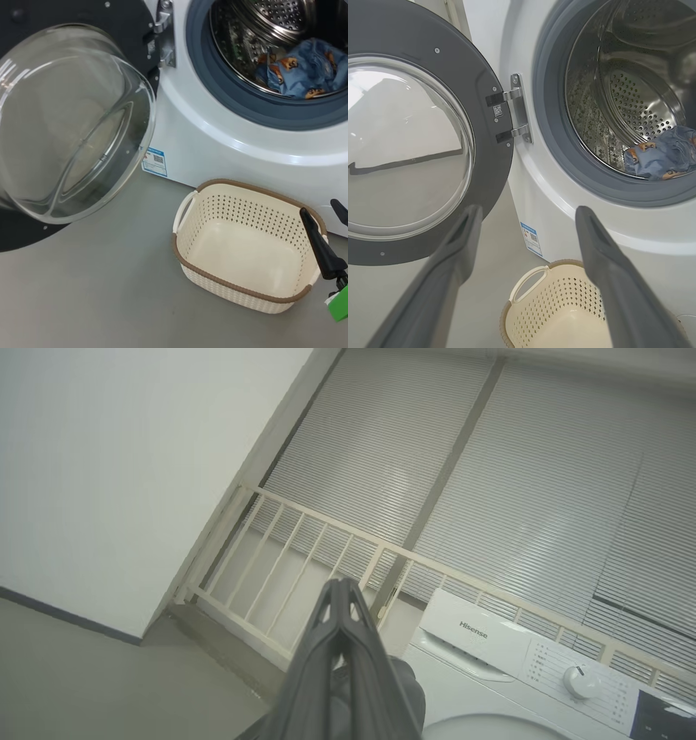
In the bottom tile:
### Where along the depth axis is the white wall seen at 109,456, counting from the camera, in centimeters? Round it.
112 centimeters

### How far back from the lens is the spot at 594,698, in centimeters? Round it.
43 centimeters

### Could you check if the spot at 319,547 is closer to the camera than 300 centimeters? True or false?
true

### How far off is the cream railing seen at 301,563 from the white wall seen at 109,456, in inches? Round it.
42 inches

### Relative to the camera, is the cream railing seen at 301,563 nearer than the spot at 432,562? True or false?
false

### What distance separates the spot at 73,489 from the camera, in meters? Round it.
1.08 meters

